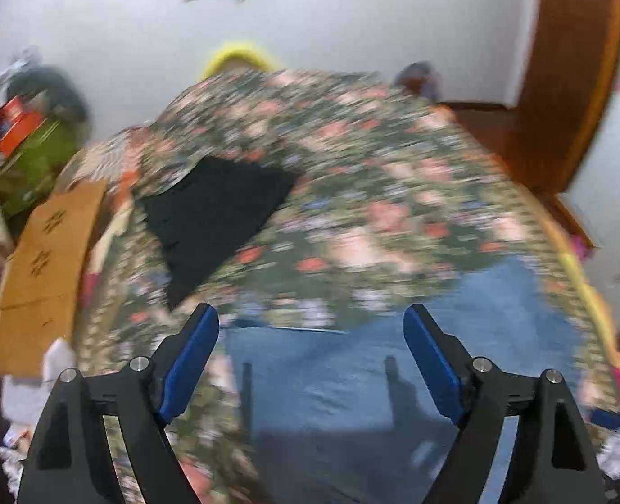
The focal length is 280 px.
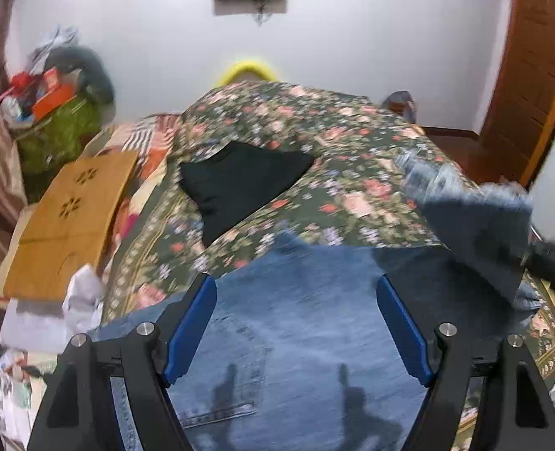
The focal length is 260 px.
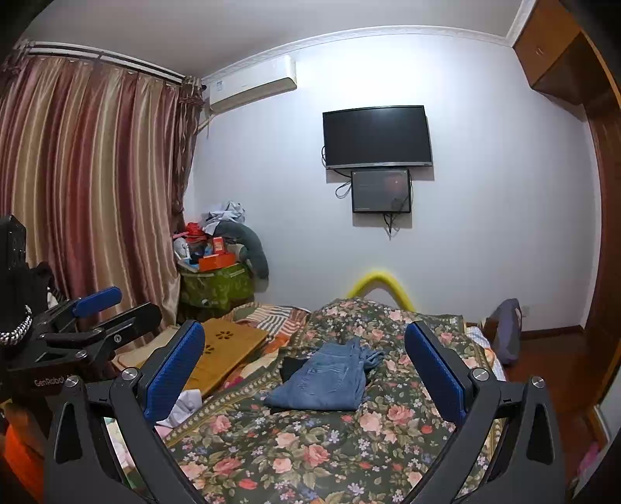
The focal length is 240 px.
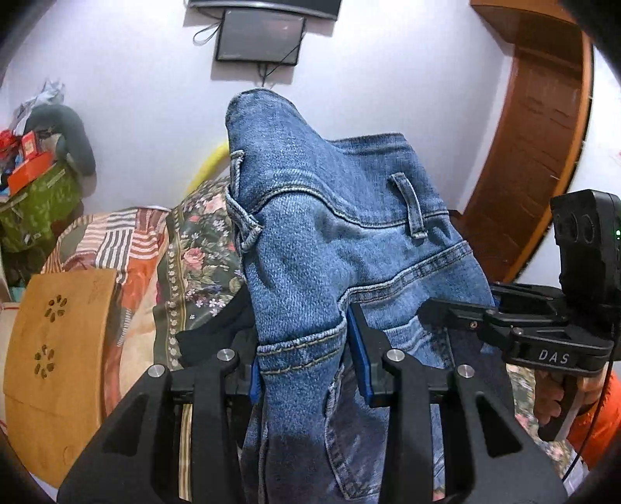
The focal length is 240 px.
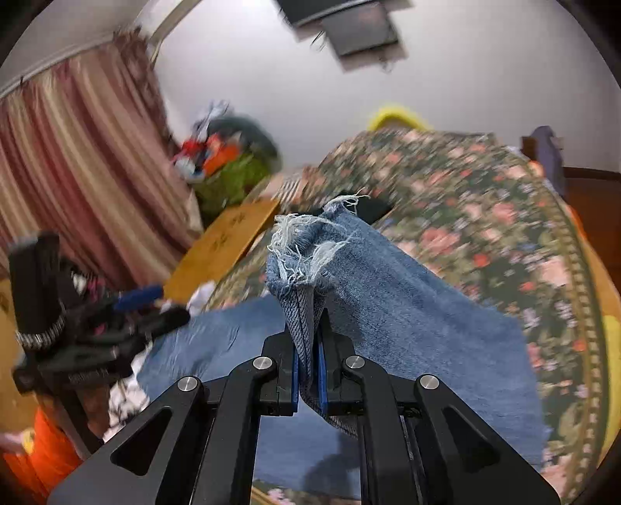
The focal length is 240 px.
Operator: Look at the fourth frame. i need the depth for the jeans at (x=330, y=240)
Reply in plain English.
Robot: It's roughly 0.113 m from the lens.
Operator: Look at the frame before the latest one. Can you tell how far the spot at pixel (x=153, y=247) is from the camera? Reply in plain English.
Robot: It's about 0.573 m away.
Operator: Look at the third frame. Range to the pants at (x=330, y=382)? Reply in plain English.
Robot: I'd estimate 0.541 m.
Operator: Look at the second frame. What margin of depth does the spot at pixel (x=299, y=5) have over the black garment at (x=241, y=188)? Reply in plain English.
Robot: The spot at pixel (x=299, y=5) is 0.566 m farther back.
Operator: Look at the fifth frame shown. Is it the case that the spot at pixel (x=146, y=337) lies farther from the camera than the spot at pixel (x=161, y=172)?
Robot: no
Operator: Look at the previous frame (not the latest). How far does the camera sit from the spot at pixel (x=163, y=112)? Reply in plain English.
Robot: Depth: 0.875 m.
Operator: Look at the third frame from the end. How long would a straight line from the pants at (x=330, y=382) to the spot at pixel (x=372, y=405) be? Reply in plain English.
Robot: 0.132 m or so.
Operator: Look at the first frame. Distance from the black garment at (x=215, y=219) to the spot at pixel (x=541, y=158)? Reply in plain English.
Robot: 2.042 m or so.
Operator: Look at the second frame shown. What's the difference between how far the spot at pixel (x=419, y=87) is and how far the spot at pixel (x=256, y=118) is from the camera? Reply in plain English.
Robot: My estimate is 0.847 m.
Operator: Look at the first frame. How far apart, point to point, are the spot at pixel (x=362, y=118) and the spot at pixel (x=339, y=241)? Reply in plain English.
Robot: Approximately 0.353 m.
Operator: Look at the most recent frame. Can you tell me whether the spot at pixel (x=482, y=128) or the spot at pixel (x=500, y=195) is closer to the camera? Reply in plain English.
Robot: I'd say the spot at pixel (x=500, y=195).
